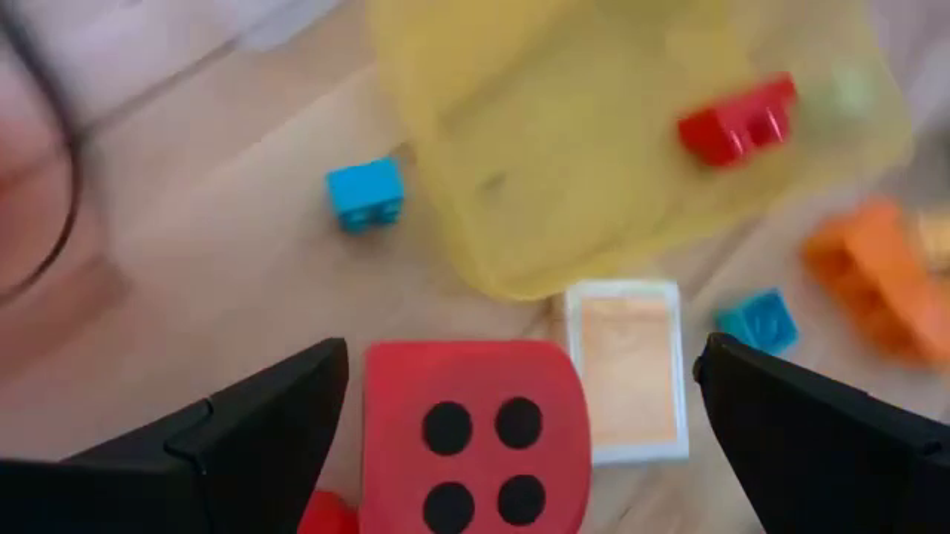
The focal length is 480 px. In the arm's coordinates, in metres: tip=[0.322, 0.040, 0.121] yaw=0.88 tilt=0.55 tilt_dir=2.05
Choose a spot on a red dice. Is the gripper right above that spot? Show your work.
Red dice: pixel (477, 427)
Where the gripper would land: (471, 353)
Gap right in the picture ≈ 0.000 m
Gap up in the picture ≈ -0.023 m
Picture right, in the arm's axes = (cos(yaw), sin(yaw)) = (cos(0.88), sin(0.88)) = (0.637, 0.771)
Picture up, in the arm's axes = (-sin(yaw), cos(yaw)) = (-0.771, 0.637)
Move = gap right · picture right + gap up · picture up = 0.000 · (0.637, 0.771) + (-0.023) · (-0.771, 0.637) = (0.018, -0.015) m
Goal = tip + move = (0.322, 0.040) + (0.018, -0.015) = (0.340, 0.025) m
Length of the move = √(0.018² + (-0.015)²) = 0.023 m
Lined up (within 0.02 m)? 0.023 ≥ 0.02, so no
